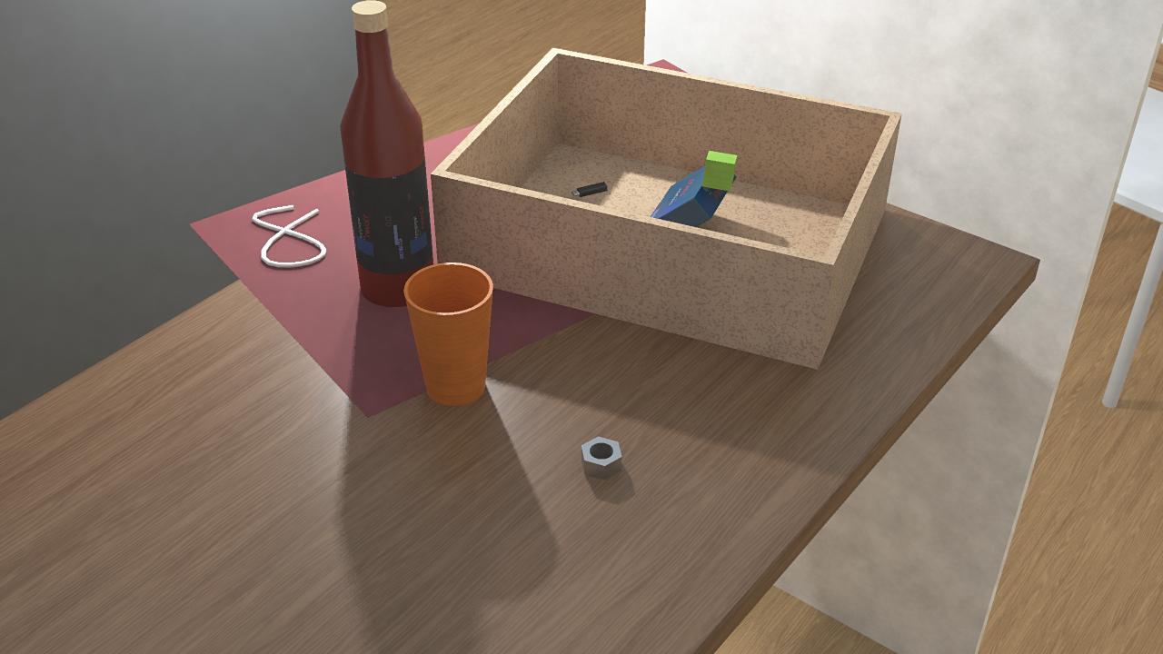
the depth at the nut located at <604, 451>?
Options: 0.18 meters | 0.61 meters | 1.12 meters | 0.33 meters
1.12 meters
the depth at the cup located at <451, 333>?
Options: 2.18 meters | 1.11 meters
1.11 meters
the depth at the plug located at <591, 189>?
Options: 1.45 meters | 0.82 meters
1.45 meters
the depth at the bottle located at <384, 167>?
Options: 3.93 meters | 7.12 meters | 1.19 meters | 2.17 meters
1.19 meters
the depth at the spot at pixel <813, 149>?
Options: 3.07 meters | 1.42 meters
1.42 meters
